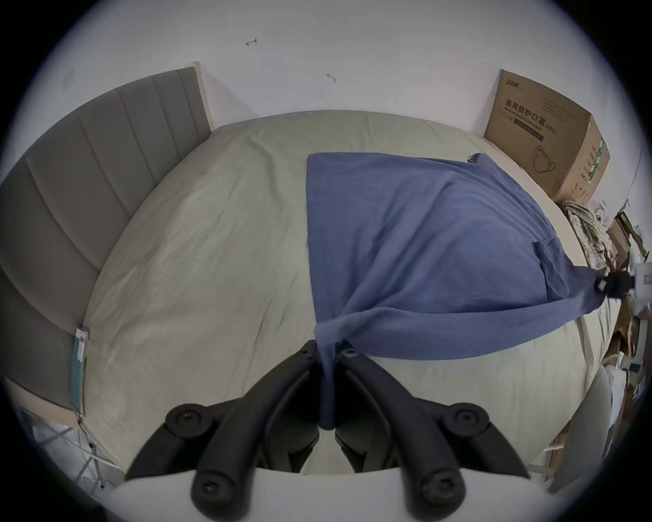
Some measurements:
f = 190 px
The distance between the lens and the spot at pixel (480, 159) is 37.8 cm.
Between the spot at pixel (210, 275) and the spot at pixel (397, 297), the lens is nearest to the spot at pixel (397, 297).
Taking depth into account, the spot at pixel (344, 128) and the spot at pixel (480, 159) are 42.0 cm apart.
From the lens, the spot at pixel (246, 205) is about 28.8 cm away.
